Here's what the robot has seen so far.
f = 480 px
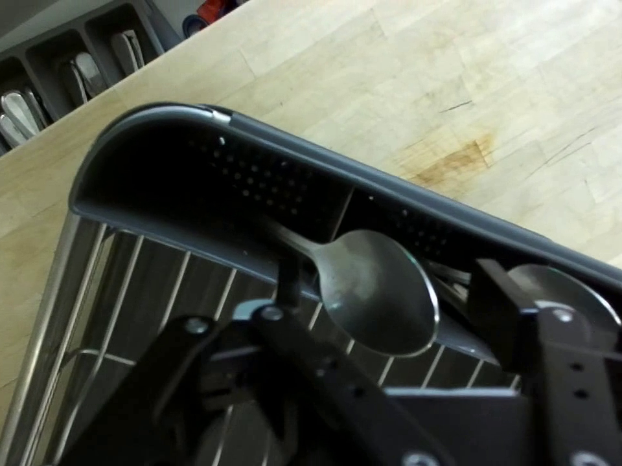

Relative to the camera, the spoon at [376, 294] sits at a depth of 17.3 cm.
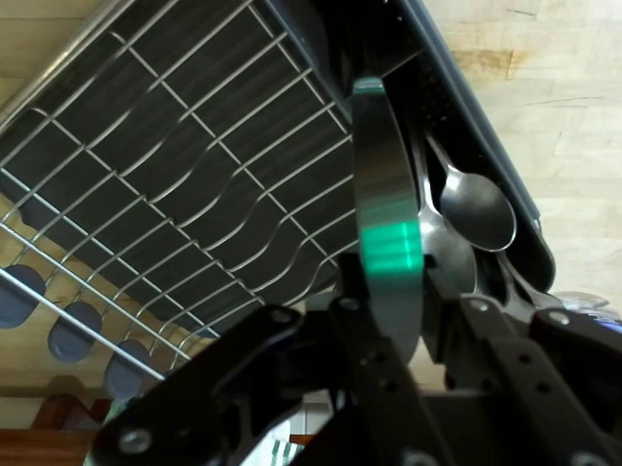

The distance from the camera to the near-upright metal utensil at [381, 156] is 15.9 cm.
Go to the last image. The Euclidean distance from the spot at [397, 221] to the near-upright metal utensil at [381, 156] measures 2.4 cm.
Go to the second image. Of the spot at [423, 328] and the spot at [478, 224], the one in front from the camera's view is the spot at [423, 328].
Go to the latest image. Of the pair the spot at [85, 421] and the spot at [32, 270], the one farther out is the spot at [85, 421].
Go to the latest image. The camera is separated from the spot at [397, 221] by 15.0 cm.
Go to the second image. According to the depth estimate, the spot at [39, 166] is 39.2 cm from the camera.
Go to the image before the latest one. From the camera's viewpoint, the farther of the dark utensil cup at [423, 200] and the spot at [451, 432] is the dark utensil cup at [423, 200].
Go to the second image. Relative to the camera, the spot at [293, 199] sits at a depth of 41.1 cm.
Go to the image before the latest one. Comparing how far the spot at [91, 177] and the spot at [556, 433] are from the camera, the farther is the spot at [91, 177].
